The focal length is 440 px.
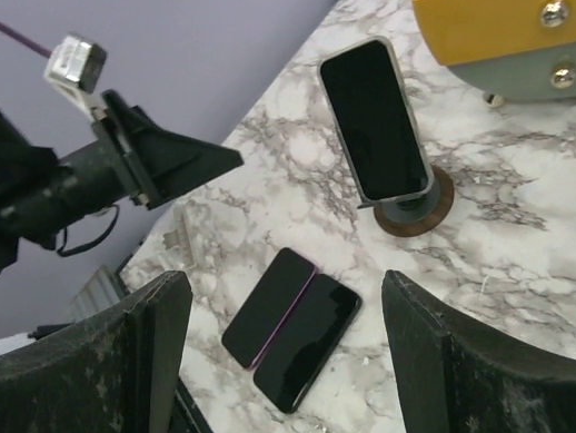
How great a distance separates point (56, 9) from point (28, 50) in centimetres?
7.1

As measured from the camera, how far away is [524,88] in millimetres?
432

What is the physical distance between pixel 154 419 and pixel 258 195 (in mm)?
554

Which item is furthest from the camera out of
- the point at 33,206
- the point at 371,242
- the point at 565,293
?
the point at 371,242

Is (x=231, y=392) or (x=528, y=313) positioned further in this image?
(x=231, y=392)

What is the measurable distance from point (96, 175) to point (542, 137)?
1.420 ft

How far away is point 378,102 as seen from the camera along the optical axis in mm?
400

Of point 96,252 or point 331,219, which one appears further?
point 96,252

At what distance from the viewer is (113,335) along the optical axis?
0.090 metres

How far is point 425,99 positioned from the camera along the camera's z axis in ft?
1.838

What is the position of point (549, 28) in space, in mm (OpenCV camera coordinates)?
(220, -158, 357)

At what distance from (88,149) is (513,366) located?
39.1 cm

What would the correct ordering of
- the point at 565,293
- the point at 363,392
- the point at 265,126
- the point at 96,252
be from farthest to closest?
the point at 96,252
the point at 265,126
the point at 363,392
the point at 565,293

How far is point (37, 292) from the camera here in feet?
2.537

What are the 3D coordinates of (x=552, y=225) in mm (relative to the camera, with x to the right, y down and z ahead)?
(242, 8, 389)

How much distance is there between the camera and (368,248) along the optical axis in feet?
1.622

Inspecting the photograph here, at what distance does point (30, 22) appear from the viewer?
0.621 meters

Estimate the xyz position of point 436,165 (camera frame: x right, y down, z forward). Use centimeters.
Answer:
(17.1, -5.9, 49.7)

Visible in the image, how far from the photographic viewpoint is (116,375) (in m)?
0.090

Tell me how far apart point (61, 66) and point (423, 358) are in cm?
37.4

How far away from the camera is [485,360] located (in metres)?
0.071

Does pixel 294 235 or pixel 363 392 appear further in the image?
pixel 294 235

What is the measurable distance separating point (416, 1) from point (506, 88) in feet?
0.453
